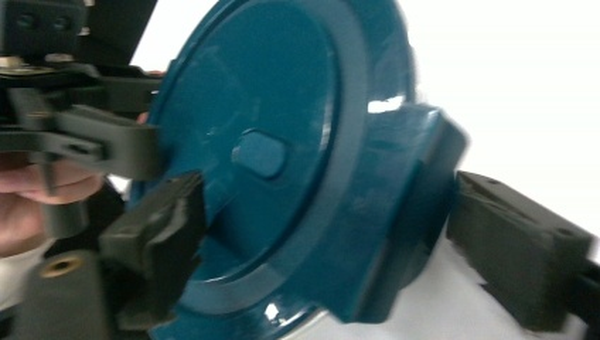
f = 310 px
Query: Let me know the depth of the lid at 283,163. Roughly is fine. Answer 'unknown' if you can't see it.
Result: About 4in.
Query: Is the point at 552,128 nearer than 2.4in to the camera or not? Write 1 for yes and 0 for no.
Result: 0
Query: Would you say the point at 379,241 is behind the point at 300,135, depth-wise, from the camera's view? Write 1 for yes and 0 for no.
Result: 0
